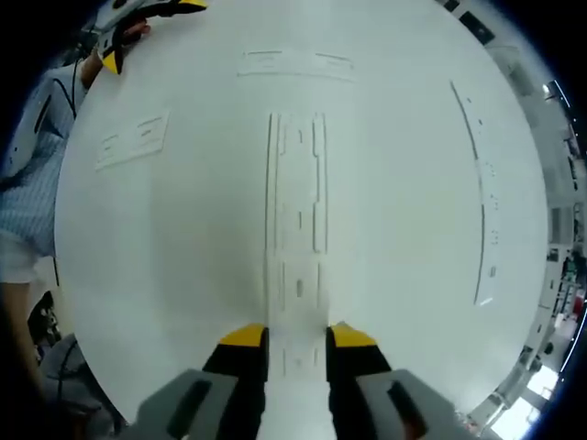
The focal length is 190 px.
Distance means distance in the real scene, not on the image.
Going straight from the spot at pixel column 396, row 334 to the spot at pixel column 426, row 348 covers 59mm.
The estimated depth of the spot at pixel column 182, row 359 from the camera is 123mm.
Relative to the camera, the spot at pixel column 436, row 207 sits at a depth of 135mm.
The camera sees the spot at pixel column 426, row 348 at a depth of 142mm.
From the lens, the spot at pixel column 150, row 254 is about 118mm away.
